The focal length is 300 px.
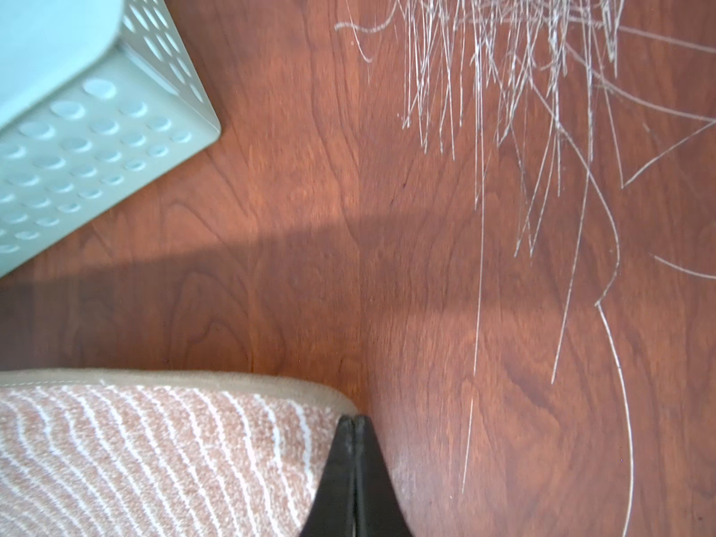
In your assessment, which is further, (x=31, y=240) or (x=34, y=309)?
(x=34, y=309)

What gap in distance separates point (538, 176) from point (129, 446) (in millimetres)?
234

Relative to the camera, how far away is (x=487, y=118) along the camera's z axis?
0.161 m

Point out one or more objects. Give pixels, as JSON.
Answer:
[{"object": "soft shadow band", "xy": [268, 260]}]

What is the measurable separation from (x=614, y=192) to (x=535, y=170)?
0.131ft

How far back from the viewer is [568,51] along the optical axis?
6.14 inches

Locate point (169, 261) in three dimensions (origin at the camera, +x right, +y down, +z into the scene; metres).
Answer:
(-0.115, -0.004, 0.185)

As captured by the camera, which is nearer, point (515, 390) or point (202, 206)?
point (515, 390)

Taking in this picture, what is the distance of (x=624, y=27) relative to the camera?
152 mm

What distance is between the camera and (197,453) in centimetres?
13.4

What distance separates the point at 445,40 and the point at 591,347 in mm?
170

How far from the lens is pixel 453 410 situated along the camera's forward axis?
0.529 ft

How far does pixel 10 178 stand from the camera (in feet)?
0.429

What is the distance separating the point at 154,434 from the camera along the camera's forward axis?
0.135 m

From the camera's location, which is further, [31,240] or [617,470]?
[31,240]

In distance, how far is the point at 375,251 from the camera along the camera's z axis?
16.8 centimetres

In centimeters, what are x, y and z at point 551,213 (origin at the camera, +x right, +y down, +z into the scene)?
(10.2, -2.7, 15.6)

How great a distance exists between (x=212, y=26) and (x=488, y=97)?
166 mm
